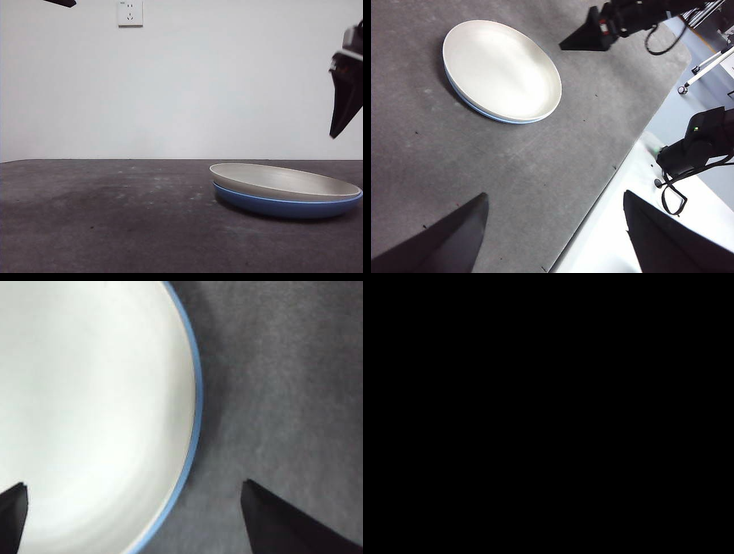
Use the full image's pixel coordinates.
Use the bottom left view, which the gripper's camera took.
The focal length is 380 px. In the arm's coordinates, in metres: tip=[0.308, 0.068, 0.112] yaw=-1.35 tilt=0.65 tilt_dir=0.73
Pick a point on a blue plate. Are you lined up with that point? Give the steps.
Blue plate: at (194, 394)
Spot straight below the gripper: (181, 487)
Gap right in the picture ≈ 0.007 m
Gap up in the picture ≈ 0.045 m
Picture right, in the arm's axes = (cos(yaw), sin(yaw)) = (cos(-1.35), sin(-1.35)) = (0.219, -0.976)
Picture up, in the arm's axes = (-sin(yaw), cos(yaw)) = (0.976, 0.219)
Move = gap right * picture right + gap up * picture up = 0.007 * (0.219, -0.976) + 0.045 * (0.976, 0.219) = (0.045, 0.003) m
Target = tip + move = (0.308, 0.068) + (0.045, 0.003) = (0.353, 0.071) m
Distance to move = sqrt(0.045^2 + 0.003^2) = 0.045 m
Lined up (within 0.02 m)? 0.045 >= 0.02, so no
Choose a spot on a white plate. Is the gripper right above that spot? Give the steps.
White plate: at (26, 385)
Spot straight below the gripper: (181, 487)
Gap right in the picture ≈ -0.097 m
Gap up in the picture ≈ 0.059 m
Picture right, in the arm's axes = (cos(yaw), sin(yaw)) = (cos(-1.35), sin(-1.35)) = (0.219, -0.976)
Picture up, in the arm's axes = (-sin(yaw), cos(yaw)) = (0.976, 0.219)
Move = gap right * picture right + gap up * picture up = -0.097 * (0.219, -0.976) + 0.059 * (0.976, 0.219) = (0.036, 0.108) m
Target = tip + move = (0.308, 0.068) + (0.036, 0.108) = (0.344, 0.176) m
Distance to move = sqrt(0.036^2 + 0.108^2) = 0.114 m
Lined up (within 0.02 m)? 0.114 >= 0.02, so no
